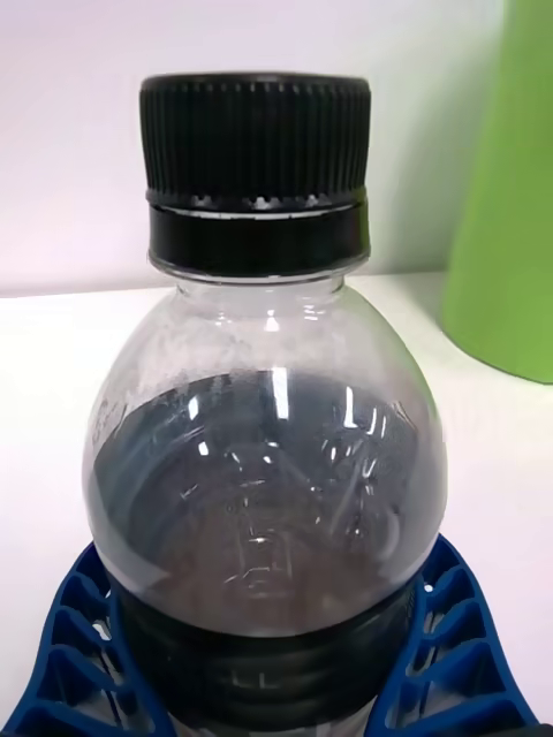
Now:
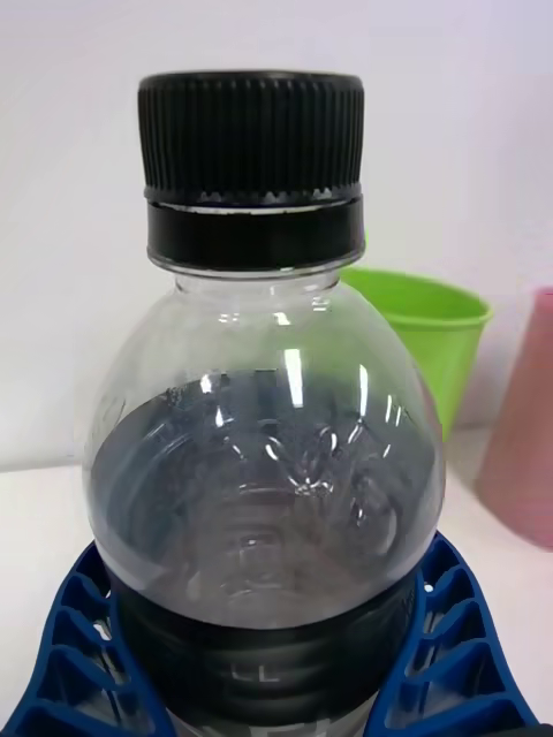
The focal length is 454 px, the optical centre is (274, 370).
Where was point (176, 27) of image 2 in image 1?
out of view
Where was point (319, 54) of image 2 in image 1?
out of view
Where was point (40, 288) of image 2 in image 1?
[161, 26]
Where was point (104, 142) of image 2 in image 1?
out of view
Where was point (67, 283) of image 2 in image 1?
[193, 16]
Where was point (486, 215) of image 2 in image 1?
out of view
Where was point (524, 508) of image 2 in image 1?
out of view
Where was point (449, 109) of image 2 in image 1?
out of view
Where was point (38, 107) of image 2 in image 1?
out of view
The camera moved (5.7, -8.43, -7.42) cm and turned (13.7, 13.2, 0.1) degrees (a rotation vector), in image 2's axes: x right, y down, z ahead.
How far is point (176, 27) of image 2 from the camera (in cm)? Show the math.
Match in image 1: out of view, so can't triangulate
Estimated depth ~ 34.5 cm
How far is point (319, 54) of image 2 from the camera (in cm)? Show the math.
Match in image 1: out of view, so can't triangulate
Estimated depth ~ 38.1 cm
